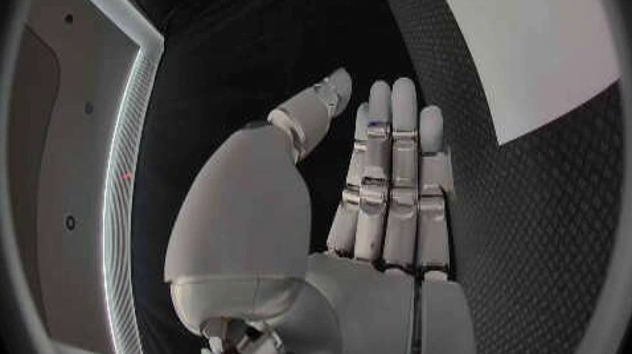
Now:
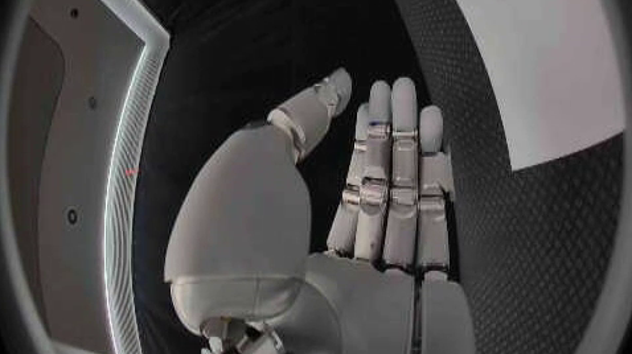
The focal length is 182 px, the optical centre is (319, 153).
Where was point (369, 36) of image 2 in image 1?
[362, 32]
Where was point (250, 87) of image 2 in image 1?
[245, 87]
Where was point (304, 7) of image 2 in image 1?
[297, 5]
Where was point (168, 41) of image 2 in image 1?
[162, 44]
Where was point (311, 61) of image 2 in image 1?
[305, 58]
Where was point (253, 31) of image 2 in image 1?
[247, 31]
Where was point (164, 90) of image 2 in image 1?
[160, 93]
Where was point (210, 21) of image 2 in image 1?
[205, 23]
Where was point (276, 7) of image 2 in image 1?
[270, 6]
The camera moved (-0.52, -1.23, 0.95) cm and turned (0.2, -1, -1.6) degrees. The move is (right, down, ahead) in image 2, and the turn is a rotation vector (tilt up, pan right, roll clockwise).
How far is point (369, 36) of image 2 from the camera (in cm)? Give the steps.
Same point in image 1: (362, 32)
Lens distortion: too large to triangulate
Depth by eye ~ 75.3 cm
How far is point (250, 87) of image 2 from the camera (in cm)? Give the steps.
Same point in image 1: (245, 87)
Lens distortion: too large to triangulate
Depth by eye ~ 88.5 cm
